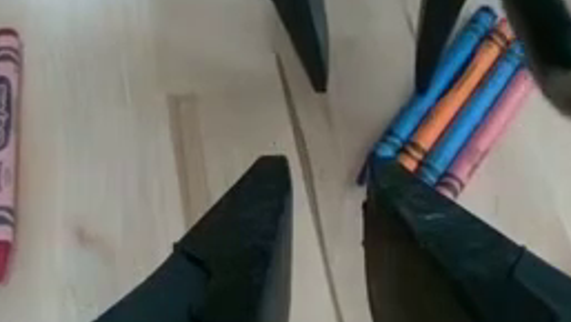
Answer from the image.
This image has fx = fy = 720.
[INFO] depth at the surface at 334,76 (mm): 276
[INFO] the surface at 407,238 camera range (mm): 84
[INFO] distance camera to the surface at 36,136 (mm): 257
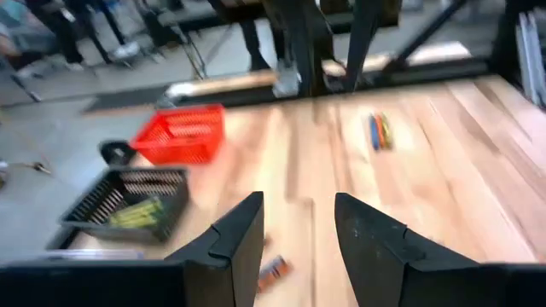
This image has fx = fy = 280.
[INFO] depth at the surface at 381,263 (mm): 69
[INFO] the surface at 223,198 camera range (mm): 425
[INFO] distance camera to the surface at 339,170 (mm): 421
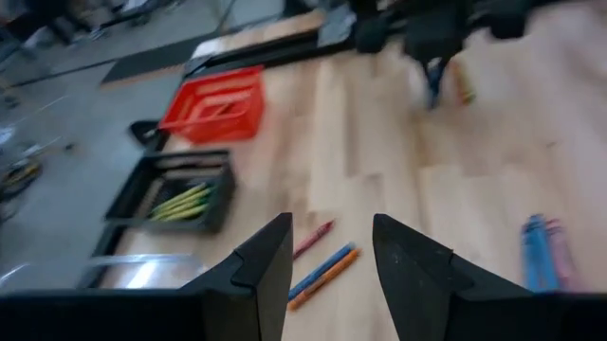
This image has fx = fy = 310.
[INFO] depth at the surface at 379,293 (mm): 288
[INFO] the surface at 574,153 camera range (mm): 312
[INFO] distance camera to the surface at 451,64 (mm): 439
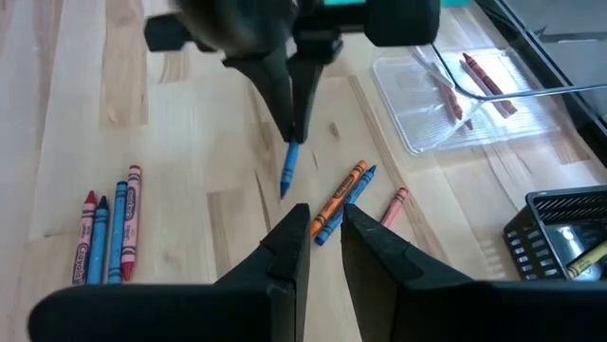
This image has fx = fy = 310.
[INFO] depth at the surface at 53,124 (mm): 275
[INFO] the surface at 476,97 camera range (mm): 349
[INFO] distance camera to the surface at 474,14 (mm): 429
